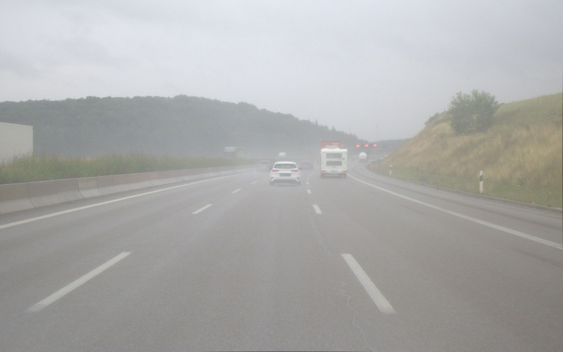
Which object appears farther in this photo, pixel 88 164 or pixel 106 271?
pixel 88 164

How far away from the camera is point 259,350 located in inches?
312

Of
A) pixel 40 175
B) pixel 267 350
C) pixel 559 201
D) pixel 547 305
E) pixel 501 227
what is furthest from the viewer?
pixel 559 201

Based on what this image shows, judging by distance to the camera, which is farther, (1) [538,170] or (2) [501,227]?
(1) [538,170]

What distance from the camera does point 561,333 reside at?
9.07 metres

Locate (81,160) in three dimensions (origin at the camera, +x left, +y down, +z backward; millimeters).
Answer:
(7740, -464, -39290)

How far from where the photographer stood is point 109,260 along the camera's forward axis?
15000 millimetres

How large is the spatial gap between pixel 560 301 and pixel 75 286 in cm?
559

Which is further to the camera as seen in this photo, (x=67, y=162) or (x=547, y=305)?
(x=67, y=162)

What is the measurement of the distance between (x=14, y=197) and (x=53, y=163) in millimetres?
7894

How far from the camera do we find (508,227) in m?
22.9

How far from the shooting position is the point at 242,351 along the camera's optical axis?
7.89 m

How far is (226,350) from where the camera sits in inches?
316

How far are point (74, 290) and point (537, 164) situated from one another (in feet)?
140

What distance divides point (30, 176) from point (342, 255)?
53.0 feet

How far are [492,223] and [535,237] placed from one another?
423 cm

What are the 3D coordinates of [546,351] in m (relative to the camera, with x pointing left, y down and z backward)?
(-2.13, 1.42, -8.05)

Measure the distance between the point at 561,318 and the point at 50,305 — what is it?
5.17 m

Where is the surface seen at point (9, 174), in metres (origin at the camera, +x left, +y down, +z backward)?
(7.68, 0.07, -28.55)

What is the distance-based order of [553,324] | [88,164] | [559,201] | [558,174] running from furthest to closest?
[558,174] > [88,164] > [559,201] > [553,324]

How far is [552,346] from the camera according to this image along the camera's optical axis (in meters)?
8.16

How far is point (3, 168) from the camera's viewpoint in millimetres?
28576

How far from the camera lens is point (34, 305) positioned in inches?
412
